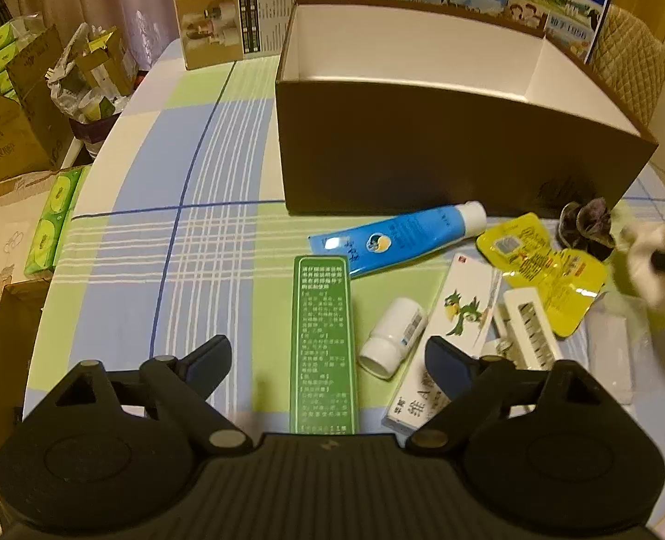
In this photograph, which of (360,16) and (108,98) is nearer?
(360,16)

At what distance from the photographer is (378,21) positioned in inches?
13.32

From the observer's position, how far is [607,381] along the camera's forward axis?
200 mm

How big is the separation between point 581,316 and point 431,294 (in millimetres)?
123

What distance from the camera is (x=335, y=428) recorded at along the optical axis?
0.142 m

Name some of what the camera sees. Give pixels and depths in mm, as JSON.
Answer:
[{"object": "beige printed box", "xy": [232, 18], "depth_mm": 377}, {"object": "green carton", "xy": [323, 342], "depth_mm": 165}]

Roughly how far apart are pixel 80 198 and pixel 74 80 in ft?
2.571

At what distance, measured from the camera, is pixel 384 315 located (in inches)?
8.38

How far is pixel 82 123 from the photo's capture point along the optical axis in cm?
74.0

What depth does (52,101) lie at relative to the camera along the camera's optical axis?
0.714 metres

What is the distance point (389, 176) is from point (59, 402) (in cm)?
24.0

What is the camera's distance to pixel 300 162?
235mm

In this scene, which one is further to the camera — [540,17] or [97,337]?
[540,17]

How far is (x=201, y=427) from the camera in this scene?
0.064 metres

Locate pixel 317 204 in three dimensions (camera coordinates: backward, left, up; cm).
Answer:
(-27.4, 1.2, 5.2)

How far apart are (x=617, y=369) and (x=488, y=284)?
0.150 meters

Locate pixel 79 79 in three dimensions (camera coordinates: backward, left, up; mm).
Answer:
(-698, 747, 554)

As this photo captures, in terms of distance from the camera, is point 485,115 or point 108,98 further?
point 108,98
